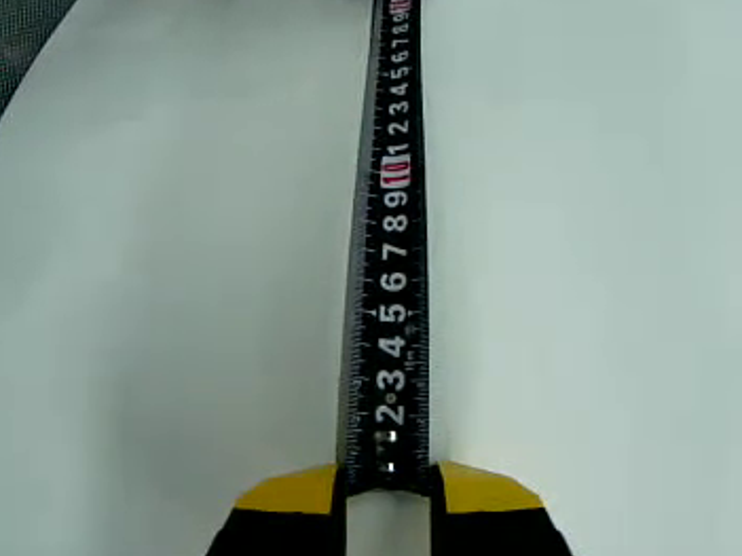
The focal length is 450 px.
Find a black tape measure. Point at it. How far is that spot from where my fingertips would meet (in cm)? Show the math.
Where the fingertips would meet: pixel (409, 458), depth ~ 12.5 cm
Black tape measure: pixel (383, 442), depth ~ 11.2 cm
Forward = object depth - fingertip depth = 11.2 - 12.5 = -1.3 cm
Right of the fingertips ~ -0.7 cm
Down from the fingertips ~ -1.1 cm
Distance = sqrt(forward**2 + right**2 + down**2) = sqrt((-1.3)**2 + (-0.7)**2 + (-1.1)**2) = 1.8 cm
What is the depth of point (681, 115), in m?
0.18
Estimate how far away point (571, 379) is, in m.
0.14
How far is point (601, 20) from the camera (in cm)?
20.4
